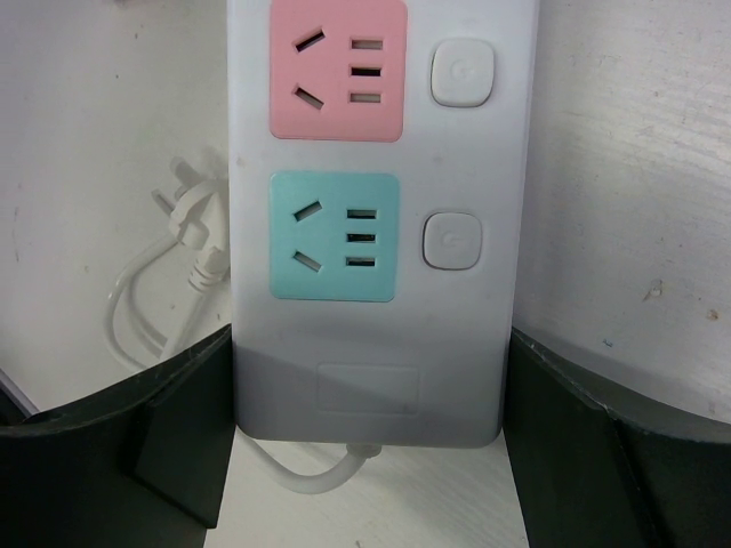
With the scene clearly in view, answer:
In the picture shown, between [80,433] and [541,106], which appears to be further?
[541,106]

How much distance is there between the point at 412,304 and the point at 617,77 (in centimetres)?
8.5

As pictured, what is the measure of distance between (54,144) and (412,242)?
27.5 centimetres

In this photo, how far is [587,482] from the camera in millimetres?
83

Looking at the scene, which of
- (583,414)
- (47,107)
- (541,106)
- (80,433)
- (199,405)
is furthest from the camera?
(47,107)

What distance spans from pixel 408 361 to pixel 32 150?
31.1cm

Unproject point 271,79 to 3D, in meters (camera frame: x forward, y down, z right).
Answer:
(0.111, -0.050, -0.026)

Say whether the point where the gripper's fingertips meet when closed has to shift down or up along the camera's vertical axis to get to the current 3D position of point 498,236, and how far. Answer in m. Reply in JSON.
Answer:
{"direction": "up", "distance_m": 0.029}

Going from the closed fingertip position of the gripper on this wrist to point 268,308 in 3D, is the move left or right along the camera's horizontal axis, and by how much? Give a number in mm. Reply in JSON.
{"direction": "left", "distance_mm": 27}

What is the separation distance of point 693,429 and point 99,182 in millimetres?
294

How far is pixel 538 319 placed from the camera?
144 mm

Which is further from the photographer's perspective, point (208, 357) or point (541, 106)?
point (541, 106)

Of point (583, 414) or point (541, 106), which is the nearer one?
point (583, 414)

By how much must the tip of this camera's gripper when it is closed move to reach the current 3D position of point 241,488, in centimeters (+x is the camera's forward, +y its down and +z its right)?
(8.6, 9.2, -6.9)

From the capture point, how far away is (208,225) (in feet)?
0.65

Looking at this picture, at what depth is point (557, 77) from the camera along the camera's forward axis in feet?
0.43

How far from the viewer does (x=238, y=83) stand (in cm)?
11.2

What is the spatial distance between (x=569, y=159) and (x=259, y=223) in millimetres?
92

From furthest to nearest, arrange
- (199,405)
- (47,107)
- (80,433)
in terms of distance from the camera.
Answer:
(47,107), (199,405), (80,433)

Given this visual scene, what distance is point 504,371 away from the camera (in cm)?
12.3

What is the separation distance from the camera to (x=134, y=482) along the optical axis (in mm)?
77

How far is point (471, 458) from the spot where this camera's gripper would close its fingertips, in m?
0.06

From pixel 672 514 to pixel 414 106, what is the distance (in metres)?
0.10

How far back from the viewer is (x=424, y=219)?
0.12 m

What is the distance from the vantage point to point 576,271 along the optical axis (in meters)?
0.14

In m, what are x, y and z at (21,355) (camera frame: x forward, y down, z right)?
(0.352, 0.059, -0.281)

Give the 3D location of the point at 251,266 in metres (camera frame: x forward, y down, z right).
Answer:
(0.119, -0.004, -0.033)
